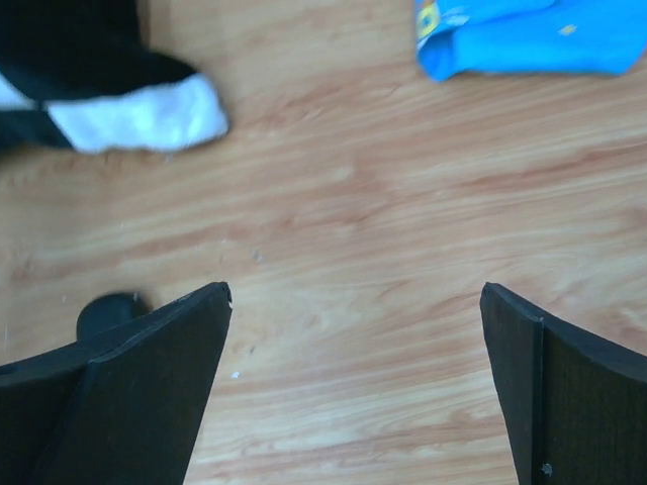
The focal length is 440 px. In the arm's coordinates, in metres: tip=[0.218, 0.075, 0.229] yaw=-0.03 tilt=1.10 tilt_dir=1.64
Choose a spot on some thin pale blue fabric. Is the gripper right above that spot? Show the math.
Thin pale blue fabric: pixel (480, 35)
Where the gripper would land: (413, 320)
Offset right in the picture ≈ 0.062 m
Offset up in the picture ≈ 0.228 m
Picture right, in the arm's axes = (cos(yaw), sin(yaw)) = (cos(-0.03), sin(-0.03)) = (1.000, -0.030)
Picture up, in the arm's axes = (-sin(yaw), cos(yaw)) = (0.030, 1.000)
Move = offset right * picture right + offset up * picture up = 0.062 * (1.000, -0.030) + 0.228 * (0.030, 1.000) = (0.069, 0.226) m
Target = tip + move = (0.218, 0.075) + (0.069, 0.226) = (0.287, 0.301) m
Distance to move = sqrt(0.069^2 + 0.226^2) = 0.236 m
Lined up (within 0.02 m)? 0.236 >= 0.02, so no
